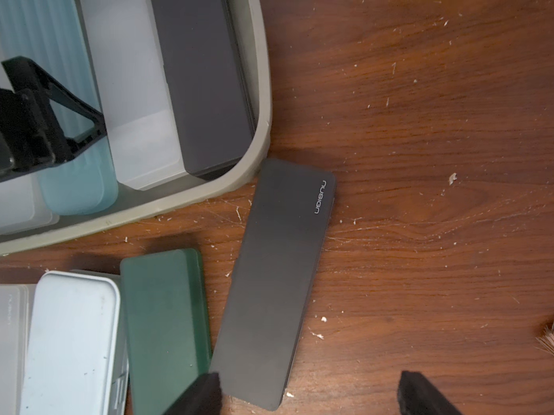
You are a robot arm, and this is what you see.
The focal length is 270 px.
1. Which side should I shove the teal case located at 71,192 from, right or left, so it slides out of the frame across the more distant side edge?
left
2. Which side of the image is free of the teal case located at 71,192, left or right?
right
